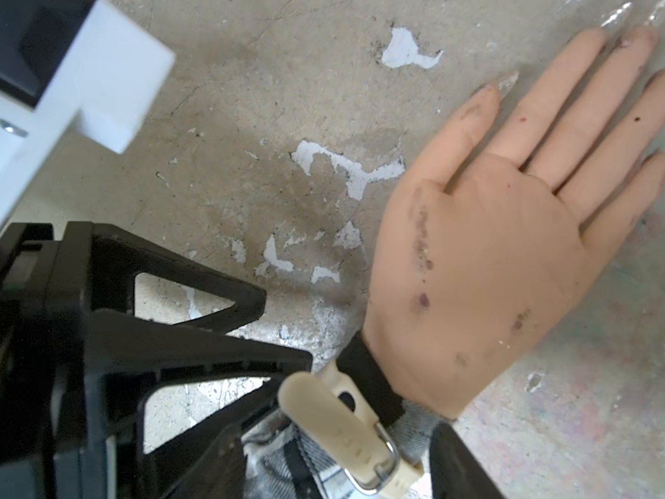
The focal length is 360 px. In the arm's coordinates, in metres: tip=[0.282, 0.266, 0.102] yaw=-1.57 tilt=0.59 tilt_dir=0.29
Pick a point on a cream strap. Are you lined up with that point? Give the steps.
Cream strap: pixel (387, 477)
Where the gripper would land: (355, 396)
Error right in the image: about 0.012 m
Error up in the image: about -0.023 m
Image right, in the arm's axes = (cos(yaw), sin(yaw)) = (cos(-1.57), sin(-1.57)) = (0.001, -1.000)
Image up, in the arm's axes = (-sin(yaw), cos(yaw)) = (1.000, 0.001)
Move = error right * image right + error up * image up = 0.012 * (0.001, -1.000) + (-0.023) * (1.000, 0.001) = (-0.023, -0.012) m
Target = tip + move = (0.282, 0.266) + (-0.023, -0.012) = (0.259, 0.254) m
Length of the move = sqrt((-0.023)^2 + (-0.012)^2) = 0.026 m
Lined up (within 0.02 m)? 0.026 >= 0.02, so no
